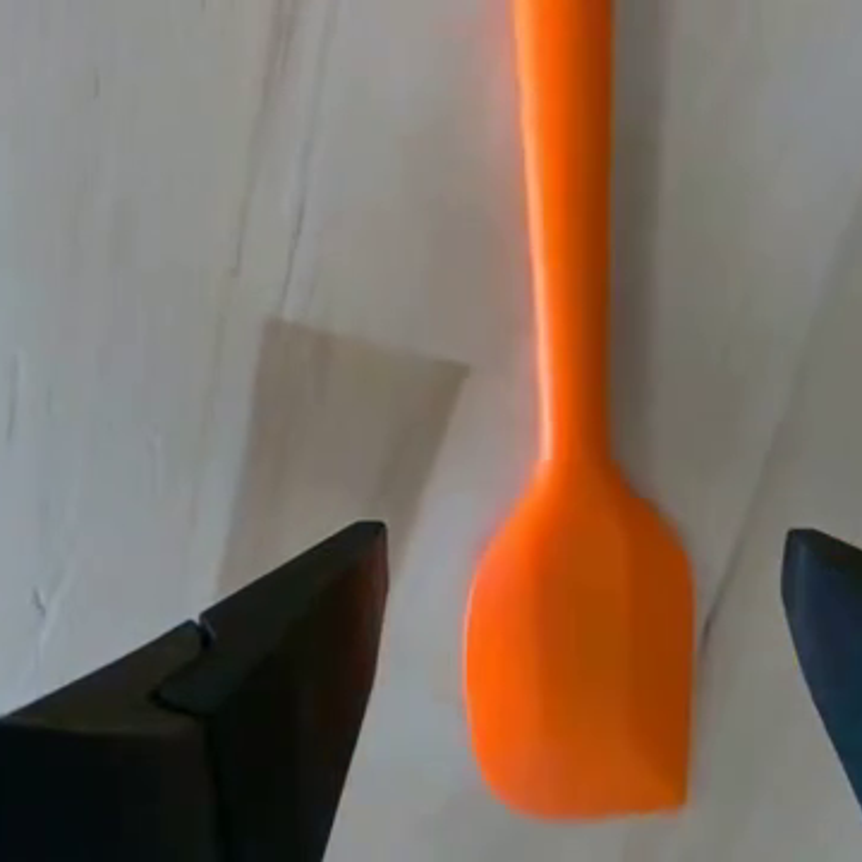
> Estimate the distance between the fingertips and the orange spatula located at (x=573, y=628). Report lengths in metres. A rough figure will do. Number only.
0.02
